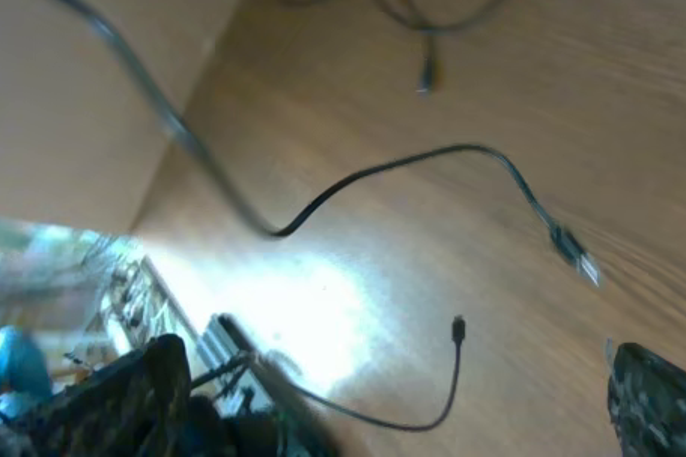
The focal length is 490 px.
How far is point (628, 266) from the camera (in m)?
0.405
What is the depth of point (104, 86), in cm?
78.7
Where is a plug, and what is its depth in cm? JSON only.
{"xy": [566, 244], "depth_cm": 43.9}
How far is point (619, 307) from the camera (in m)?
0.402
